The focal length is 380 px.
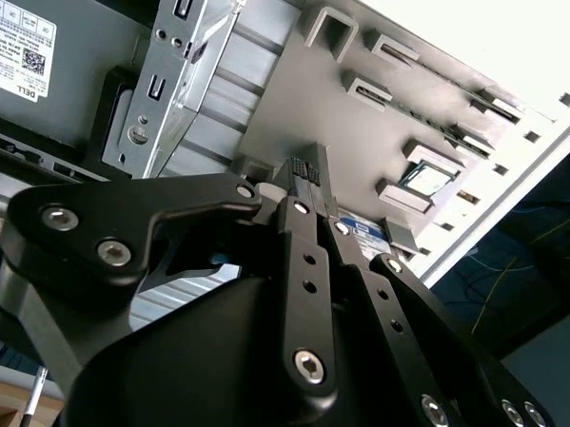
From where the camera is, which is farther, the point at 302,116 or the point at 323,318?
the point at 302,116

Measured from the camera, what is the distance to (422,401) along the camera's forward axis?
0.069 metres

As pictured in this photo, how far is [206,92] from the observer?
338 mm

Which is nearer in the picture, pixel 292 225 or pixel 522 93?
pixel 292 225

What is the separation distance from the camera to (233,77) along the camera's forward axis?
0.332m

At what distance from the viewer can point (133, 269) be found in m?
0.070

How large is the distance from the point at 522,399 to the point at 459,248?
374mm

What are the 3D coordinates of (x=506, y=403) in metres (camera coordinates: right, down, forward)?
(0.048, 0.041, 0.083)

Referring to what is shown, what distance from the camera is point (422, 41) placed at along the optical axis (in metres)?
0.308

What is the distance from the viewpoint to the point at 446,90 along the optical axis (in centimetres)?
32.7

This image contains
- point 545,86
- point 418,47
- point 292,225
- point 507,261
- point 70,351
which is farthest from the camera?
point 507,261

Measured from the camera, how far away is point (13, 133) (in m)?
0.189

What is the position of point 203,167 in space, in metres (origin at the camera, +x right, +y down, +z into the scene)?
(-0.084, -0.047, 0.384)

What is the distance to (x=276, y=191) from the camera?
142mm

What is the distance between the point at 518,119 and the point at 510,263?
4.425ft

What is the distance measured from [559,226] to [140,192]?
1.632 m

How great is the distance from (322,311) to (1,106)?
0.202 m

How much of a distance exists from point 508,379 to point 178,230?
3.47 inches

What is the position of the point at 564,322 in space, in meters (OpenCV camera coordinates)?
(1.168, 0.457, 1.590)

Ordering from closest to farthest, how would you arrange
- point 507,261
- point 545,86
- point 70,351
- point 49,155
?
point 70,351 → point 49,155 → point 545,86 → point 507,261

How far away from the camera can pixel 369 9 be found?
299mm

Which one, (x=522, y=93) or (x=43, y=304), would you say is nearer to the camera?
(x=43, y=304)
